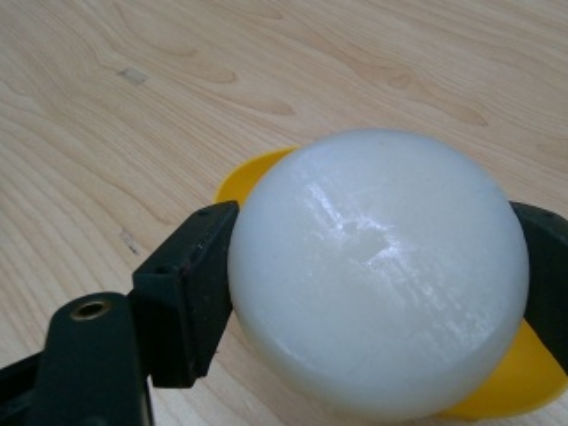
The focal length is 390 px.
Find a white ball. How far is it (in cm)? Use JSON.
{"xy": [378, 272], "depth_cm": 7.2}
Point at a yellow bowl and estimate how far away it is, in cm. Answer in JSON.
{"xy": [528, 380], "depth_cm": 10.5}
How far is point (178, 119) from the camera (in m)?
0.24
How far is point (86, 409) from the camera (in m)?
0.05
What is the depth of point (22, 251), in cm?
20.0
